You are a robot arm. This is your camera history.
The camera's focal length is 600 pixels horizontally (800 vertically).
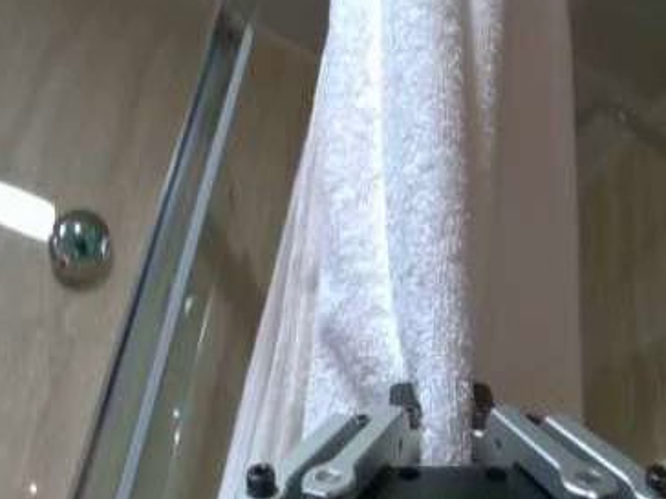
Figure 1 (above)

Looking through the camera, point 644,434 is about 100.0 cm away.
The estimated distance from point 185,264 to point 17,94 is 61.3 cm.
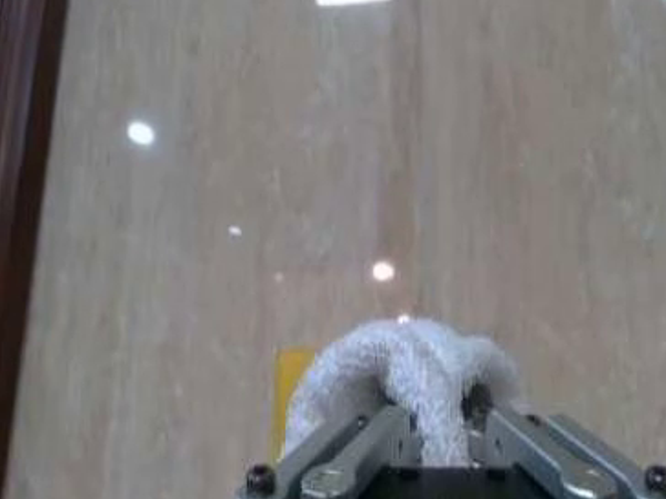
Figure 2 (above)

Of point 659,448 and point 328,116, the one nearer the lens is point 659,448.
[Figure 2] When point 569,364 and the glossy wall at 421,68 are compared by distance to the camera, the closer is point 569,364.
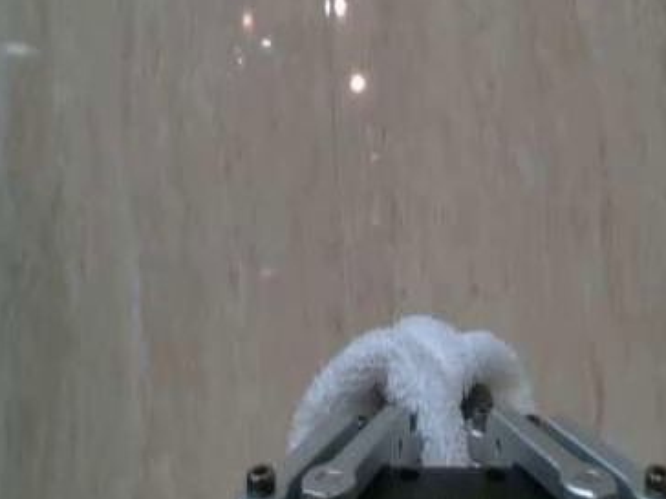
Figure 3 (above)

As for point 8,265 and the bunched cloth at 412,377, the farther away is point 8,265.
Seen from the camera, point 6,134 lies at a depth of 30.8 cm.
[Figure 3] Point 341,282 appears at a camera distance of 26.8 cm.
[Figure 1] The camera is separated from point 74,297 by 96.0 cm.
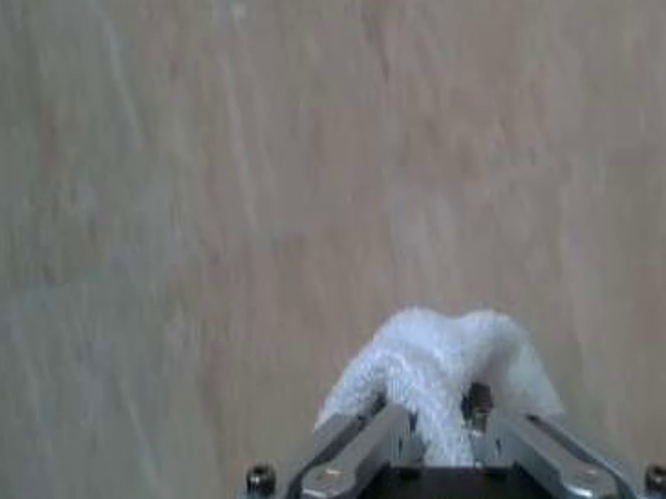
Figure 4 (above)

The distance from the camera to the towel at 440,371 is 17.0 cm.
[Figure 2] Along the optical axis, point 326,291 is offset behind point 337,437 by 19.7 cm.
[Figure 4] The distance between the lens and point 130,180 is 27.3 cm.
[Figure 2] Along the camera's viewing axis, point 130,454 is 35.4 cm out.
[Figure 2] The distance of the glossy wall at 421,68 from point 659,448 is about 21.3 cm.
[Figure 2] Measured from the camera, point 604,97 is 34.4 cm away.
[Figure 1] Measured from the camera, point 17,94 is 105.0 cm away.
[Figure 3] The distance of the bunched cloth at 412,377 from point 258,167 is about 13.5 cm.
